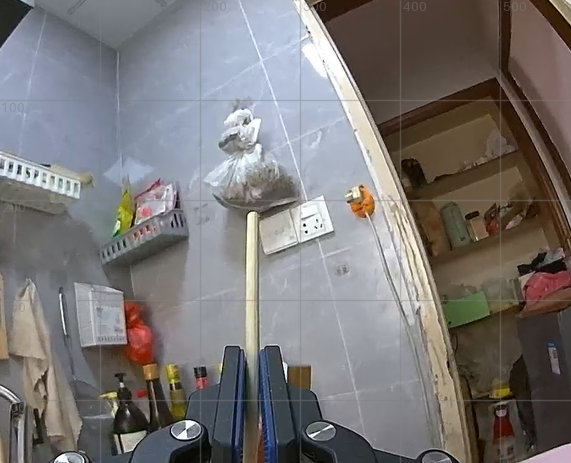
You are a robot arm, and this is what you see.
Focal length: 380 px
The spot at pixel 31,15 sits 97.9cm from the camera.
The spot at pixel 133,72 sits 129.2cm from the camera.
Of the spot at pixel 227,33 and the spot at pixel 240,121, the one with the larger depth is the spot at pixel 227,33.
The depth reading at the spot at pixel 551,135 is 149.6cm.
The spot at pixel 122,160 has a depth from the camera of 119.8cm.
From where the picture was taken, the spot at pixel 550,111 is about 138.9cm away.
